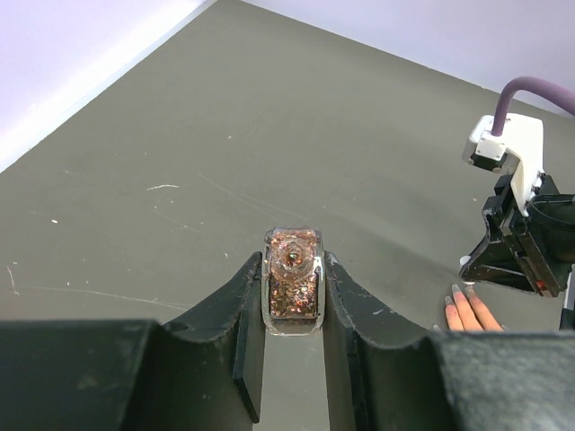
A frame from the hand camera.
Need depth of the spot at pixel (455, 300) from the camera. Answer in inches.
15.6 in

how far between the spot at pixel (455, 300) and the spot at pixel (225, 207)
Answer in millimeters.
296 mm

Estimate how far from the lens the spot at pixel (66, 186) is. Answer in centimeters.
46.1 cm

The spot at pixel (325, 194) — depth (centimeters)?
47.0 cm

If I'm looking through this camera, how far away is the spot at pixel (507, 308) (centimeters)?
40.1 cm

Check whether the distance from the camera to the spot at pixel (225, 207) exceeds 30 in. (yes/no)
No

